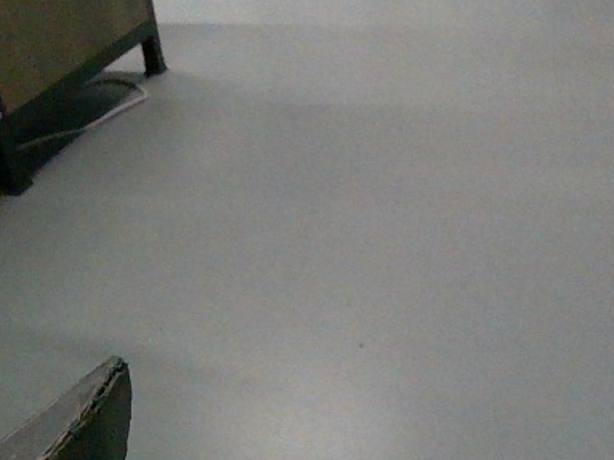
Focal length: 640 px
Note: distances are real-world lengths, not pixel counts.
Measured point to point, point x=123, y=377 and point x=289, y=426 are 68.1 cm apart.
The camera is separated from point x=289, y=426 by 74.6 cm.
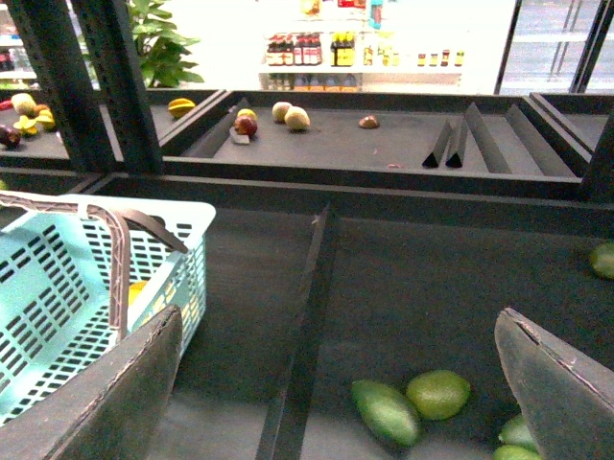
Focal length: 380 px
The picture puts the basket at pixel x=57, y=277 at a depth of 61.6 cm.
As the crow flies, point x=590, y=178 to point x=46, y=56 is 116.7 cm.
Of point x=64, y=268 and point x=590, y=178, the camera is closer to point x=64, y=268.
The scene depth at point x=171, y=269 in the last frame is 46.5 cm.
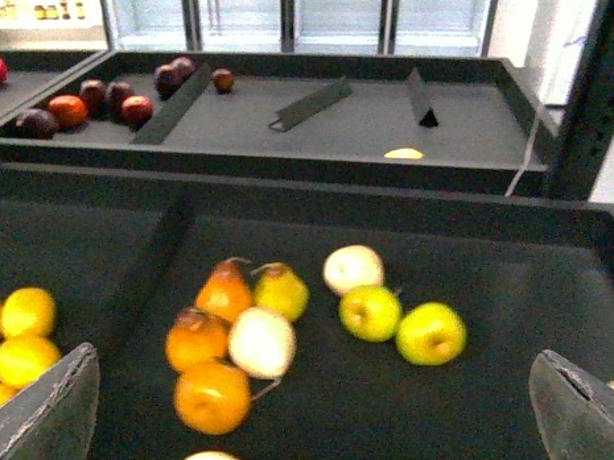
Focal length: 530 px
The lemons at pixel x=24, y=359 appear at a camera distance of 57.0 cm.
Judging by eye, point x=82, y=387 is 8.6 cm from the camera.
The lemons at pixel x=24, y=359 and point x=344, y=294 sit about 40.9 cm from each other.
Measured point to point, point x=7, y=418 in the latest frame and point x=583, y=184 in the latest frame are 93.5 cm apart.
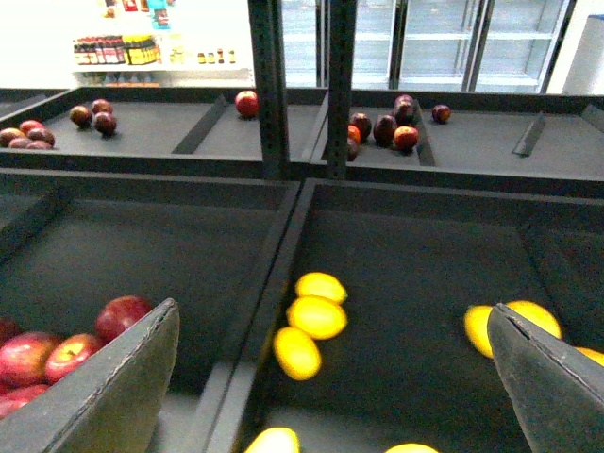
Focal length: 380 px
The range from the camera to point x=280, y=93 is 80.8 cm.
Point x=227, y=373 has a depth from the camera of 45.5 cm.
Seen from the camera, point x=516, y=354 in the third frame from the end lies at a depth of 9.0 cm.
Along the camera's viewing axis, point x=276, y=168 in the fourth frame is 88.8 cm out.
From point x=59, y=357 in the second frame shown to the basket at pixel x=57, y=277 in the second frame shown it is 12.7 cm.
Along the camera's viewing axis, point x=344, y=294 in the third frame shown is 73.3 cm out.
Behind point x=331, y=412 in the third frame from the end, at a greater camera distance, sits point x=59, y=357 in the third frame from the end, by 8.9 cm.
